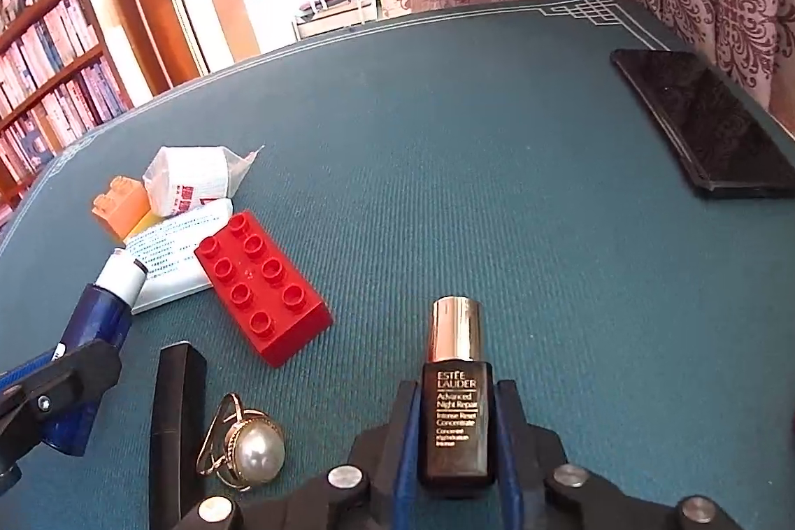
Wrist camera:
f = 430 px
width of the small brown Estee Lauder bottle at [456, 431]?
approx. 1.8 cm
